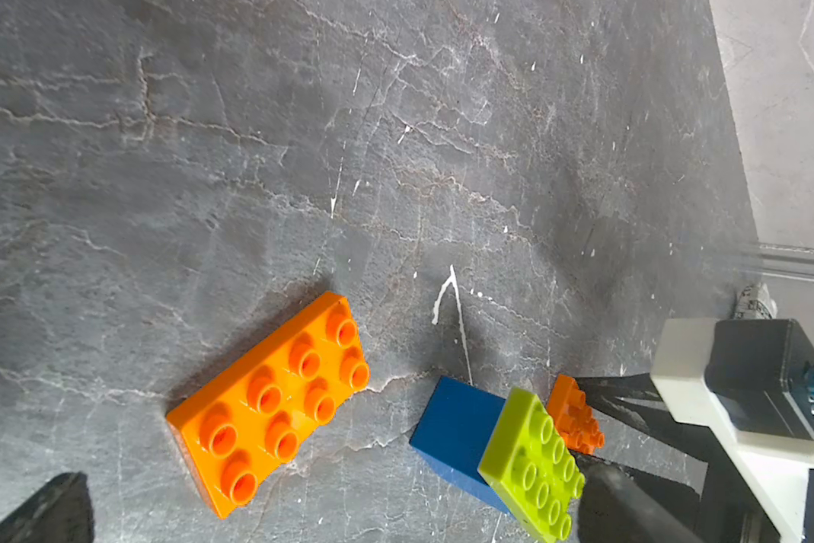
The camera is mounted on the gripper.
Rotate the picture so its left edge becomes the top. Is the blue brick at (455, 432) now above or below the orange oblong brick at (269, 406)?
below
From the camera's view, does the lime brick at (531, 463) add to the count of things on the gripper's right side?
yes
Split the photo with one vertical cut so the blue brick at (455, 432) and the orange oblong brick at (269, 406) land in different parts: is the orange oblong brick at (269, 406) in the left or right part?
left
